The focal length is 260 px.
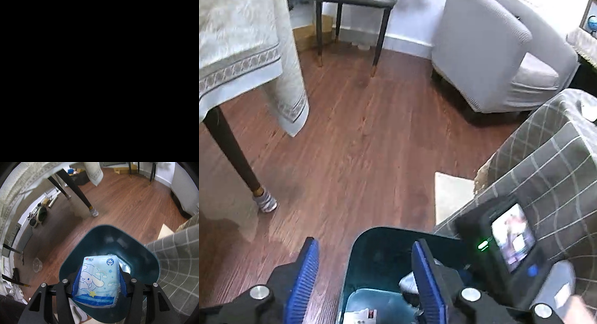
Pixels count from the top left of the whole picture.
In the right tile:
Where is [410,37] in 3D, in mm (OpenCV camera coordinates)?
(109, -858, 1621)

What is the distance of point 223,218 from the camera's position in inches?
23.43

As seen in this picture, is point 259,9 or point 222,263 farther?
point 222,263

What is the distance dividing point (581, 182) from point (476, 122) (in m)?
1.023

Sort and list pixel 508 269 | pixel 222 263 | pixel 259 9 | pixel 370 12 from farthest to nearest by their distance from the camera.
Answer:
pixel 370 12 > pixel 222 263 > pixel 259 9 > pixel 508 269

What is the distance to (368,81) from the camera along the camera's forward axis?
4.221ft

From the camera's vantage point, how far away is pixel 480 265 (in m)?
0.176

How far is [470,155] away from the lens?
104.0 cm

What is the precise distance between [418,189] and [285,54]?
60.7 centimetres

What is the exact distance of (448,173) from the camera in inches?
36.84

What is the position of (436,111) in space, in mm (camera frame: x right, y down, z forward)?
(187, -240, 1212)

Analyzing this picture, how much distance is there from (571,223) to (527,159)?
119mm

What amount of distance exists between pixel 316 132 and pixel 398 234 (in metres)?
0.652

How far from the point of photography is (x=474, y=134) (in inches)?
45.62

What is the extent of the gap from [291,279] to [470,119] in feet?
4.108

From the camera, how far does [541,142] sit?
0.402 m

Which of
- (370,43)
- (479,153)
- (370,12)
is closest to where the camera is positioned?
(479,153)

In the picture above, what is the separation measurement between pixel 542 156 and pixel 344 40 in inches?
65.51

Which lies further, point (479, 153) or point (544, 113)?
point (479, 153)

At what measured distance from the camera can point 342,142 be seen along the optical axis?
920 millimetres

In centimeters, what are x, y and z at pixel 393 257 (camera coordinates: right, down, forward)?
(-0.6, 18.2, 46.7)

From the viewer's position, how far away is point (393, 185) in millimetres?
834

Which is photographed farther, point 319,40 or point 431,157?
point 319,40
